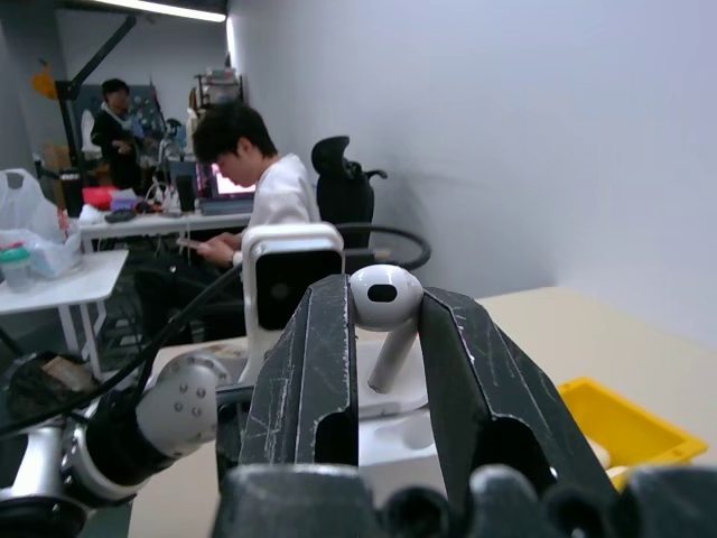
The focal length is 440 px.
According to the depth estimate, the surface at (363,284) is 9.8 centimeters from the camera.
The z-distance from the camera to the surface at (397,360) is 12.4 centimeters.
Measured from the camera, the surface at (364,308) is 9.7 centimeters away.
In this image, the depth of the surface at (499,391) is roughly 6.3 centimeters.
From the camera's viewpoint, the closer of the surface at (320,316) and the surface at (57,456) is the surface at (320,316).
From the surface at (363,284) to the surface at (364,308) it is 0.5 centimeters.
